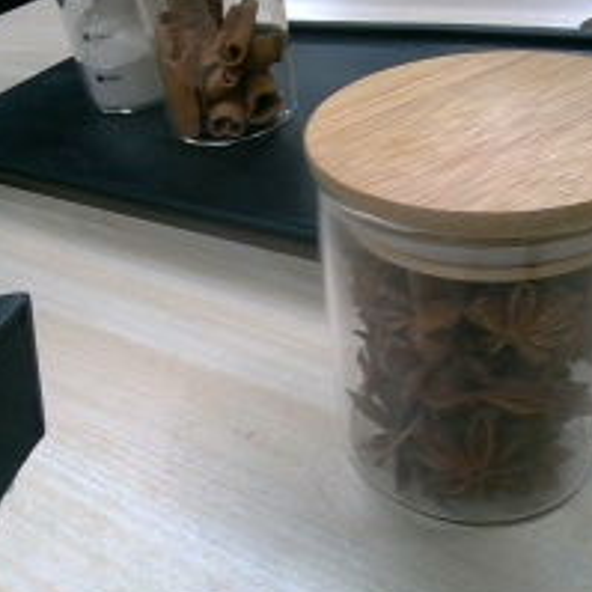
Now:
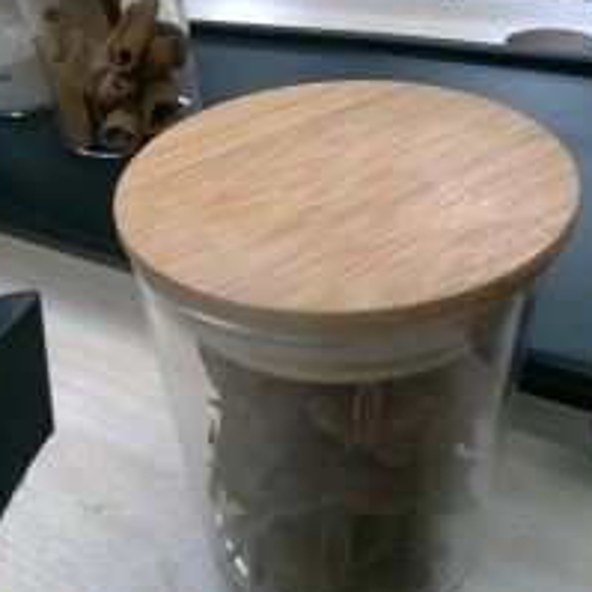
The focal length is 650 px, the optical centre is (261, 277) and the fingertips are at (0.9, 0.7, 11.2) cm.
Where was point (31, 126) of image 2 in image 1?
[139, 121]
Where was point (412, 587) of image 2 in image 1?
[538, 488]
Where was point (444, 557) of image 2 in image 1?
[567, 461]
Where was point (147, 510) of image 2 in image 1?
[293, 435]
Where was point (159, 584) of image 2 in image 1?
[311, 492]
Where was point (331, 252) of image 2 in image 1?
[500, 173]
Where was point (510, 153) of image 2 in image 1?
out of view
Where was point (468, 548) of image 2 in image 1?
[587, 455]
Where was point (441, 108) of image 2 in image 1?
[565, 69]
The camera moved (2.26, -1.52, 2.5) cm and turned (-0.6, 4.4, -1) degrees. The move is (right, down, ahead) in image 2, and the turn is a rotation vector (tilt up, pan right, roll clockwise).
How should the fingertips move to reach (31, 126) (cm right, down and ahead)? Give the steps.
In image 1: (139, 121)
Lens distortion: small
Without the rotation = (139, 121) rotated by (0.6, -4.4, 1) degrees = (89, 108)
Disparity in x = 89 - 31 = 58 px
Pixels from centre = 89 - 261 = -172 px
Depth = (focal length * move right - pixels from centre * move ahead) / disparity = (650 * 2.26 - (-172) * 2.5) / 58 = (1469 - (-430)) / 58 = 1899 / 58 = 32.7 cm
Right of the camera = (x - centre x) * depth / focal length = (31 - 261) * 32.7 / 650 = -11.6 cm
Down from the camera = (y - centre y) * depth / focal length = (126 - 277) * 32.7 / 650 = -7.6 cm
Offset = (right, down, depth) - fingertips = (-11.6, -7.6, 32.7) - (0.9, 0.7, 11.2) = (-12.5, -8.3, 21.5) cm
Is that point where the fingertips would close? no
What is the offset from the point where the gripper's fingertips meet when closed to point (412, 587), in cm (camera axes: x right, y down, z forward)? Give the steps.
In image 1: (538, 488)
Lens distortion: small
Without the rotation = (538, 488) rotated by (0.6, -4.4, 1) degrees = (476, 479)
Disparity in y = 479 - 587 = -108 px
Pixels from centre = 479 - 277 = 202 px
Depth = (focal length * move down - pixels from centre * move ahead) / disparity = (650 * (-1.52) - 202 * 2.5) / (-108) = (-988 - 505) / (-108) = -1493 / (-108) = 13.8 cm
Right of the camera = (x - centre x) * depth / focal length = (412 - 261) * 13.8 / 650 = 3.2 cm
Down from the camera = (y - centre y) * depth / focal length = (587 - 277) * 13.8 / 650 = 6.6 cm
Offset = (right, down, depth) - fingertips = (3.2, 6.6, 13.8) - (0.9, 0.7, 11.2) = (2.3, 5.9, 2.6) cm
Is that point where the fingertips would close? no
